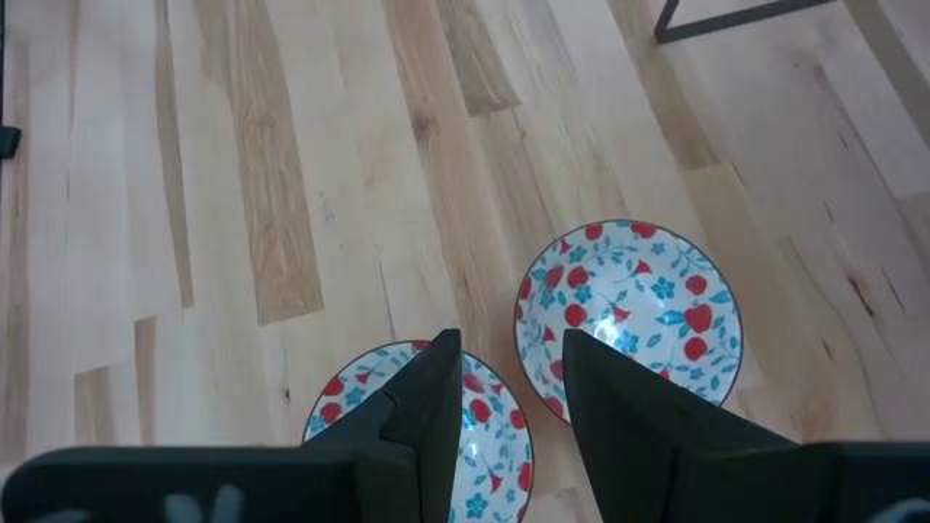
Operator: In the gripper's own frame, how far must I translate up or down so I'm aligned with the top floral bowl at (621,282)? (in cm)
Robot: 5.8 cm down
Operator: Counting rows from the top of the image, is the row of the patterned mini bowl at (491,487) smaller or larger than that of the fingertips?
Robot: larger
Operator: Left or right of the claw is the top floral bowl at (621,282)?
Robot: right
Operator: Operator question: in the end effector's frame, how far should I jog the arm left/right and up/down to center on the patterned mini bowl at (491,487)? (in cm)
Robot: 0.2 cm right and 15.3 cm down
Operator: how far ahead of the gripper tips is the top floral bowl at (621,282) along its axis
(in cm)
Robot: 17.9 cm
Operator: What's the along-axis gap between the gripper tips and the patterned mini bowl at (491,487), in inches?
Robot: 4.3 in
